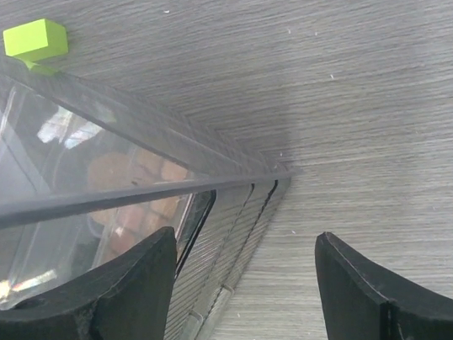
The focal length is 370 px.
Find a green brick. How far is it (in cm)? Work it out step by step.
Location: (34, 39)
Endpoints: (5, 49), (66, 33)
Size in the image = √((66 − 5)² + (49 − 33)²) = 63 px
Physical size ≈ 5.8 cm
Distance from the camera = focal length × physical size ÷ size in the image = 370 × 5.8 ÷ 63 = 34.1 cm
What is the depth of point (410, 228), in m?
0.269
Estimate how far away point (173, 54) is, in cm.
31.2
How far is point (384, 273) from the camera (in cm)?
9.8
